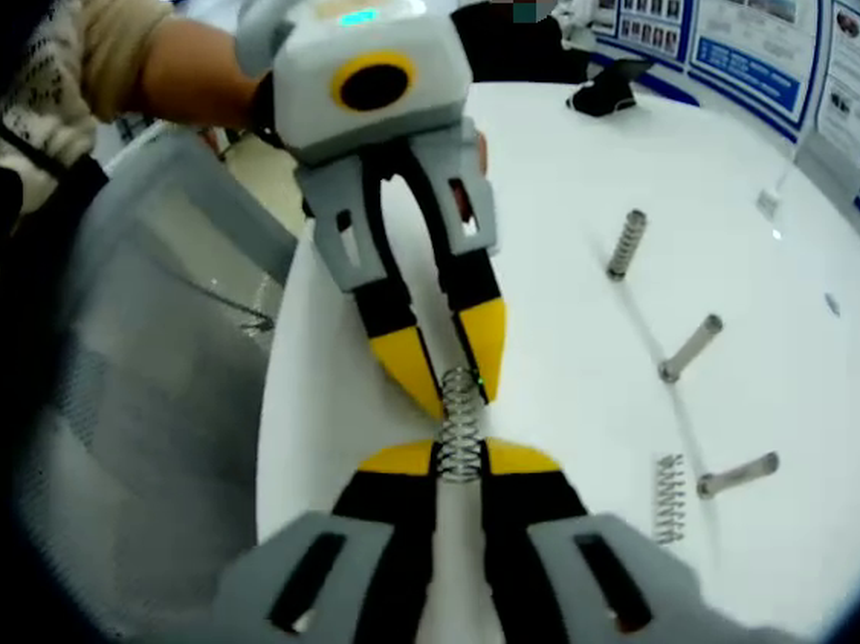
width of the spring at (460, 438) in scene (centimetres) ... 1.5
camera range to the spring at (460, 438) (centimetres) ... 12.1
